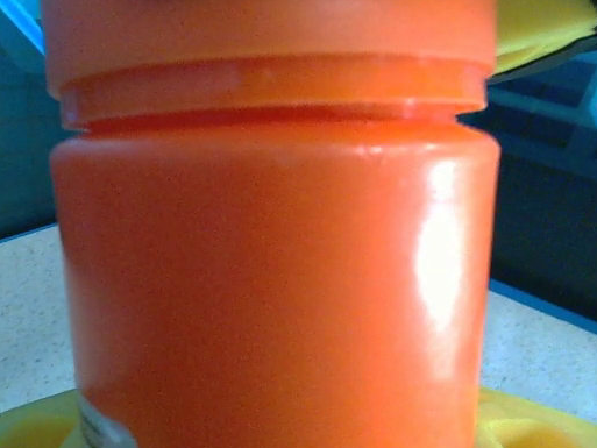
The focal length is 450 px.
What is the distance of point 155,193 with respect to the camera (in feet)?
0.143

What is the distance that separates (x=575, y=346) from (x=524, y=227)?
166mm

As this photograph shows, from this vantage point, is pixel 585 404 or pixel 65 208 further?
pixel 585 404

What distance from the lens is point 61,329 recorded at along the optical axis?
386 mm

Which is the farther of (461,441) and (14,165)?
(14,165)

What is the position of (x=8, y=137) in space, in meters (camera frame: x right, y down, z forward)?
(-0.317, -0.094, 0.479)

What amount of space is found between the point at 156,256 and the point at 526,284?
69.2 centimetres

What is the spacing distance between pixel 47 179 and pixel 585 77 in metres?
0.659

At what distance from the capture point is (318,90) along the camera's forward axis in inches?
1.72

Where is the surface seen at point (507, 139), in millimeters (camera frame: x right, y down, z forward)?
(276, -112, 609)

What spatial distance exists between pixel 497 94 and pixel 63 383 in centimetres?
58.9

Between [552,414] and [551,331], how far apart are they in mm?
560

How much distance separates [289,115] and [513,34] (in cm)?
4.8

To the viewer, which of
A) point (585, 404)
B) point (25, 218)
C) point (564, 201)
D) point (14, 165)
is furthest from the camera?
point (564, 201)

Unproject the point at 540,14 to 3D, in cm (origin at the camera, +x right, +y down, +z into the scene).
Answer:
(3.8, -3.3, 7.3)

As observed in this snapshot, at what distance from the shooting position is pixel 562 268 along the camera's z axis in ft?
2.026

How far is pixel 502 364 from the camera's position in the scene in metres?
0.474

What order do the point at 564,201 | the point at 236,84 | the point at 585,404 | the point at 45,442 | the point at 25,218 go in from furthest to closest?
the point at 564,201 → the point at 25,218 → the point at 585,404 → the point at 45,442 → the point at 236,84

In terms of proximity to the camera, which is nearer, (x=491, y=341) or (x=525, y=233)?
(x=491, y=341)

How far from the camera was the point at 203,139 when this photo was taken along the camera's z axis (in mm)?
43

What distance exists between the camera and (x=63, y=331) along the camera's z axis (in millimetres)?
387

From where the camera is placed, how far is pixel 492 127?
615 mm

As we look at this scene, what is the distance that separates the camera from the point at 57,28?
0.049m
